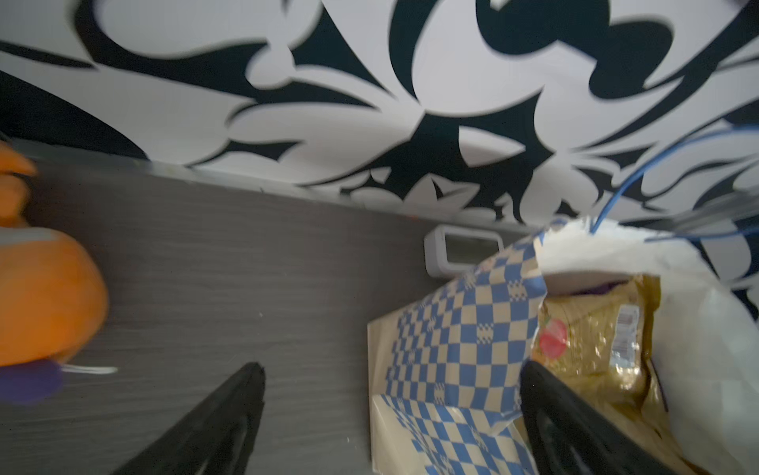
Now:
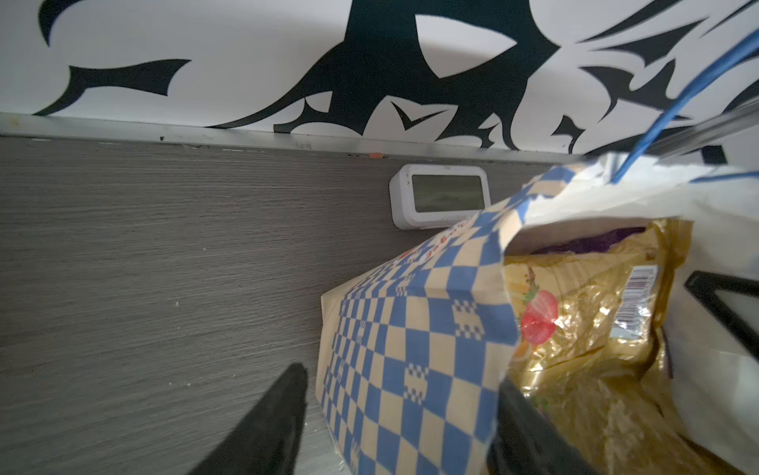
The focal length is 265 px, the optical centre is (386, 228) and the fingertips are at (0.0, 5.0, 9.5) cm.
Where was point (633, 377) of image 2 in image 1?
[634, 406]
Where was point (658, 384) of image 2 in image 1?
[657, 416]
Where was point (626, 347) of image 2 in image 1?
[624, 376]
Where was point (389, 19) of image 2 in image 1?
[441, 129]
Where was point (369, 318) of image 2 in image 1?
[439, 313]
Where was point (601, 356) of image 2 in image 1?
[604, 382]
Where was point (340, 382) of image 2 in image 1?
[412, 363]
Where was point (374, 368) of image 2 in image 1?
[452, 334]
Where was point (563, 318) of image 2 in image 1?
[571, 339]
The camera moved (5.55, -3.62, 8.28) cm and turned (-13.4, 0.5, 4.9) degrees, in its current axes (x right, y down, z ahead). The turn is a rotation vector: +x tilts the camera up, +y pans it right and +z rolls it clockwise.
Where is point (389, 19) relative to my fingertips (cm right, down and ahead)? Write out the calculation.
Same point in image 1: (441, 129)
Lens distortion: small
Corrected for the turn = (441, 129) rotated by (13.4, -0.5, -4.9) degrees = (433, 45)
Parallax in x = 433 - 389 = 44 px
Pixels from centre = 433 - 386 = 47 px
Depth = (focal length × move right - pixels from centre × move ahead) / parallax = (265 × 5.55 - 47 × 8.28) / 44 = (1470.75 - 389.16) / 44 = 1081.59 / 44 = 24.6 cm
Right of the camera ≈ 0.2 cm
Down from the camera ≈ -18.2 cm
Offset = (right, down, depth) - fingertips = (0.2, -18.2, 24.6) - (0.0, 5.0, 9.5) = (0.2, -23.2, 15.1) cm
Would the fingertips close on that exact spot? no
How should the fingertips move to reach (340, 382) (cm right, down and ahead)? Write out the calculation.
Same point in image 1: (412, 363)
Lens distortion: small
Corrected for the turn = (412, 363) rotated by (13.4, -0.5, -4.9) degrees = (416, 290)
Parallax in y = 290 - 382 = -92 px
Pixels from centre = 290 - 228 = 62 px
Depth = (focal length × move down - pixels from centre × move ahead) / parallax = (265 × (-3.62) - 62 × 8.28) / (-92) = (-959.3 - 513.36) / (-92) = -1472.66 / (-92) = 16.0 cm
Right of the camera ≈ -2.8 cm
Down from the camera ≈ 8.7 cm
Offset = (right, down, depth) - fingertips = (-2.8, 8.7, 16.0) - (0.0, 5.0, 9.5) = (-2.8, 3.7, 6.5) cm
Would the fingertips close on that exact spot? no
